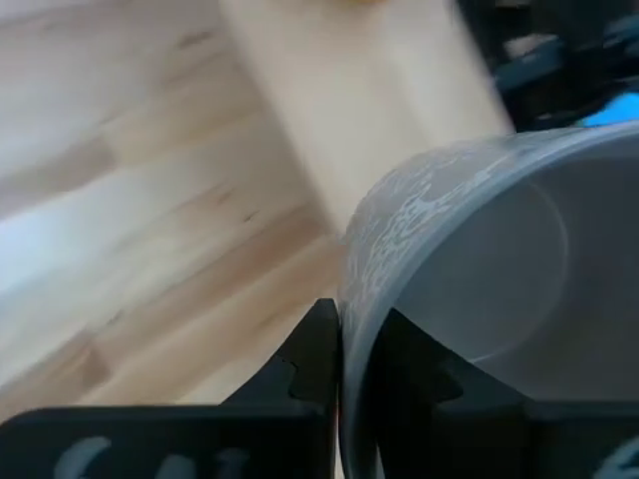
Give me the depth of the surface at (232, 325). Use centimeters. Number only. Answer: 35.5
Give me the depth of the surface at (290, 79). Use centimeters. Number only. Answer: 25.1
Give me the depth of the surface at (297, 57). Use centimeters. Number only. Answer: 25.6
